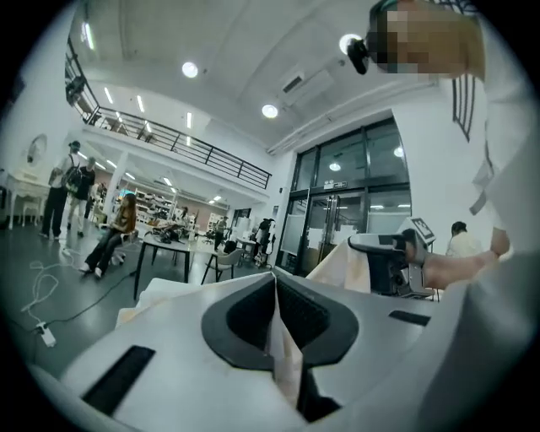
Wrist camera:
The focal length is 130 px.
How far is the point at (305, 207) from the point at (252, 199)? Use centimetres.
Roughly 225.7 centimetres.
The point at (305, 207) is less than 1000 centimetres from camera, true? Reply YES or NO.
YES.
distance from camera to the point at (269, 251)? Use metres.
Roughly 3.605 metres.
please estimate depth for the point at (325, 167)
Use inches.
Roughly 142.8 inches.
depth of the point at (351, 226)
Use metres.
Roughly 2.507 metres.
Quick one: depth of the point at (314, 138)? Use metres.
Roughly 3.740 metres.
